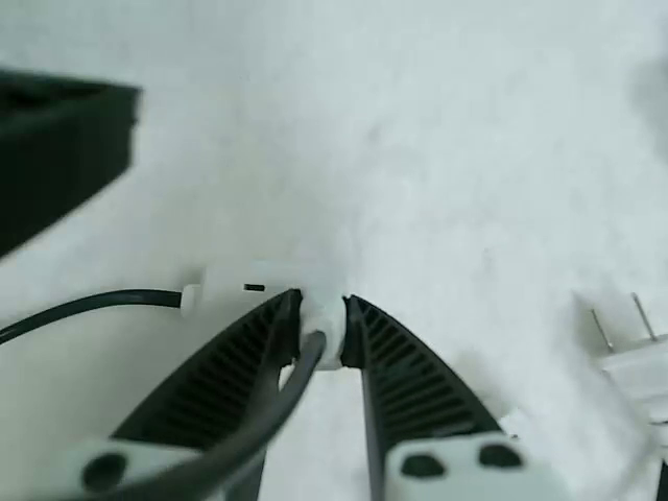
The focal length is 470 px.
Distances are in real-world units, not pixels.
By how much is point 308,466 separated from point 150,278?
8.2cm

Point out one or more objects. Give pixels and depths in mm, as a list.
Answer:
- white two-prong plug (331,318): 126 mm

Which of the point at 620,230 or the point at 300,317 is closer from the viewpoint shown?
the point at 300,317

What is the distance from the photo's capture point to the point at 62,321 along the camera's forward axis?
0.528 ft

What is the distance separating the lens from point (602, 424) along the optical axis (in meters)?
0.15

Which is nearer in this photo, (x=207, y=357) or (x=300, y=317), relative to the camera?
(x=207, y=357)

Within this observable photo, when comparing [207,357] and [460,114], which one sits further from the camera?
[460,114]

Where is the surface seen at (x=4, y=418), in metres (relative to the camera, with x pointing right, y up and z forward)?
(-0.114, -0.056, 0.158)

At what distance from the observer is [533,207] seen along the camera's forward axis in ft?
0.54

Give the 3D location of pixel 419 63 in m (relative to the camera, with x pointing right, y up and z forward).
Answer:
(0.027, 0.068, 0.170)

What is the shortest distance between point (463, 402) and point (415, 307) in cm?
6.9

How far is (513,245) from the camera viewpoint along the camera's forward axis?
16.2 cm

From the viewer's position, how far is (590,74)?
0.17m

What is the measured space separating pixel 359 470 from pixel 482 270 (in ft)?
0.26

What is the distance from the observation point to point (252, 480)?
0.291ft

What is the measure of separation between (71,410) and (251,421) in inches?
4.15

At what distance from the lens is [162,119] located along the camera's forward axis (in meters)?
0.17

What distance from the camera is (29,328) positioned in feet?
0.52
